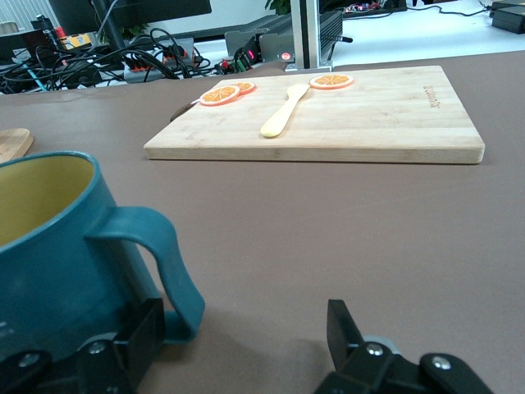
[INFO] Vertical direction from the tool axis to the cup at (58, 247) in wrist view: Up
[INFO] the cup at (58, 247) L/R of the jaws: Left
